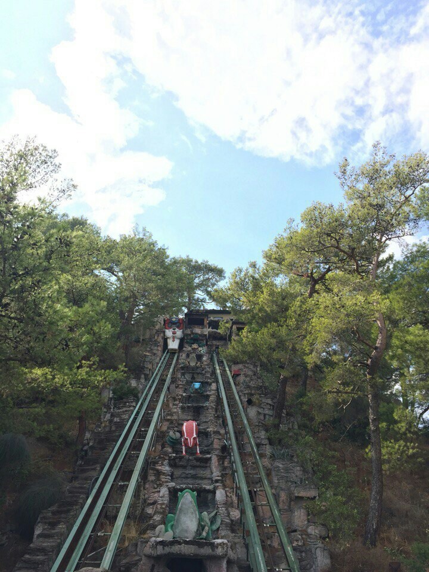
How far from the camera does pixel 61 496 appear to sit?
1105 cm

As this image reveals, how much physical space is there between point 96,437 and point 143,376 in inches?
337

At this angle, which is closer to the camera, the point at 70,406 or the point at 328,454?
the point at 70,406

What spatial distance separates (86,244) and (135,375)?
10486mm

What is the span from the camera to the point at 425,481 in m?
14.4

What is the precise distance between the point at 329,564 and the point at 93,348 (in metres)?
13.2

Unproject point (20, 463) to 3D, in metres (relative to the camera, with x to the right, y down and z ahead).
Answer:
(-6.90, 6.31, 12.28)

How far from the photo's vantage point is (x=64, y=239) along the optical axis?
10.7m

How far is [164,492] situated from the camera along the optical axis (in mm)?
10680

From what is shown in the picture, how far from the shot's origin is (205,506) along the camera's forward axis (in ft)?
35.4

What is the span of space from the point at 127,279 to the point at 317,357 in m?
19.1

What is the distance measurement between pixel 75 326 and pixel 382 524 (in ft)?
46.3

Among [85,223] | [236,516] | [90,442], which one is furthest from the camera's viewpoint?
[85,223]

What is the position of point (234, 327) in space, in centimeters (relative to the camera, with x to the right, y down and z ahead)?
(222, 461, 3841)

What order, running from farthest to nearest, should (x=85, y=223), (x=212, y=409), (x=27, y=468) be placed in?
(x=85, y=223), (x=212, y=409), (x=27, y=468)

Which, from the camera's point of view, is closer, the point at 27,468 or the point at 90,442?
the point at 27,468

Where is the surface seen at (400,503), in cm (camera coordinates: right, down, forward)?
(674, 789, 1254)

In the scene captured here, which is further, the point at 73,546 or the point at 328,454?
the point at 328,454

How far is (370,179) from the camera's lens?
14.2 m

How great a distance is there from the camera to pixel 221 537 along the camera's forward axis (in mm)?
8961

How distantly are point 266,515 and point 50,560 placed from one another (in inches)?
243

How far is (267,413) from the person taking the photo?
18.9m

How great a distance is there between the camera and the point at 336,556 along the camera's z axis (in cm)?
994
